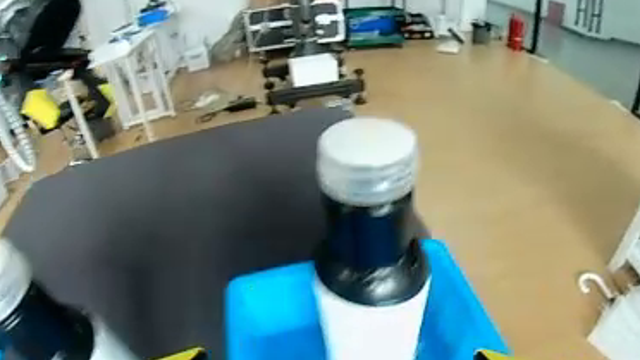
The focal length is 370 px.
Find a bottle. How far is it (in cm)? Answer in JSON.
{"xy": [370, 260], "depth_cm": 16.7}
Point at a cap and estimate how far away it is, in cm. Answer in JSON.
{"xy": [367, 157], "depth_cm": 13.8}
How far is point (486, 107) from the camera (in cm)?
235.9
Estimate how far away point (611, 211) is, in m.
1.531
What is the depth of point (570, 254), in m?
1.355
